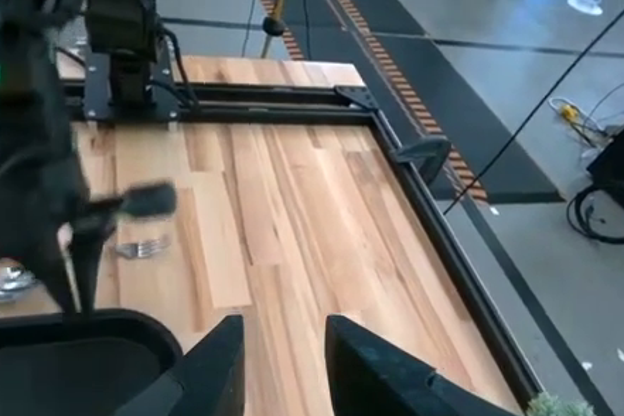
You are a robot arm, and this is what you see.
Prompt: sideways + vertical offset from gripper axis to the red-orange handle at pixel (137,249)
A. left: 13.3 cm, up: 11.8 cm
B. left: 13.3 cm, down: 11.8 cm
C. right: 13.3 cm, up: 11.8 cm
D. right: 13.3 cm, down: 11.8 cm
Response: B.

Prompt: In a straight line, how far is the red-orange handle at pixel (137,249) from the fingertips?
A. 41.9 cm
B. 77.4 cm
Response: A.

